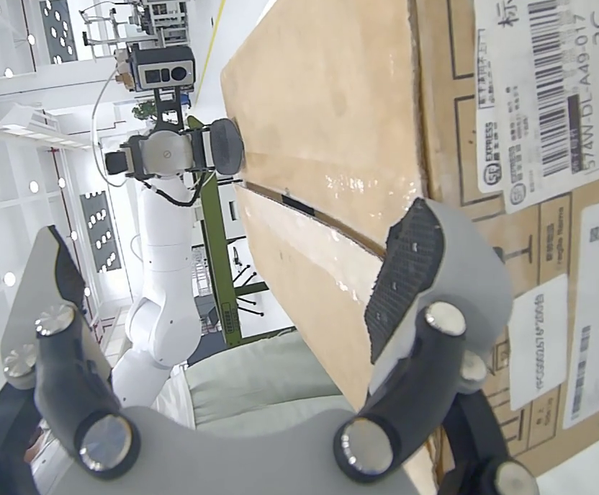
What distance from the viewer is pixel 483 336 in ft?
0.280

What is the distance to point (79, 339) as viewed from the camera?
74 mm

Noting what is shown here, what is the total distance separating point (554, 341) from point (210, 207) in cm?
84.8

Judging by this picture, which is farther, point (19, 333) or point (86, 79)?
point (86, 79)

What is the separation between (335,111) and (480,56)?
0.059 m

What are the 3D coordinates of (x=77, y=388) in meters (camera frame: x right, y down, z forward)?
(-0.043, 0.028, 0.063)

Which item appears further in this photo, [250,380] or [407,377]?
[250,380]

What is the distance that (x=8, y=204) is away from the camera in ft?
16.049

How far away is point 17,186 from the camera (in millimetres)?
5217

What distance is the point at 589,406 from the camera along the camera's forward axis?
0.165 meters

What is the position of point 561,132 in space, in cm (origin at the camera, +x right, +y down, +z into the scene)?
(8.7, -3.8, 11.7)

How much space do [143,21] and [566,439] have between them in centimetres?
635.5

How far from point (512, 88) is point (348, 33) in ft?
0.190

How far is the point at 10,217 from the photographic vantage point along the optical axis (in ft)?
16.256

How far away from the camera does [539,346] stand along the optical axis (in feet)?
0.463

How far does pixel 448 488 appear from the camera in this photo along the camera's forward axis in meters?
0.079

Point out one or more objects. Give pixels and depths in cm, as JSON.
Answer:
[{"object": "box", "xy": [341, 92], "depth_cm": 13.6}]

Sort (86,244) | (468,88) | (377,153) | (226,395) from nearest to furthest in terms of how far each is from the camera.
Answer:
(468,88) → (377,153) → (226,395) → (86,244)
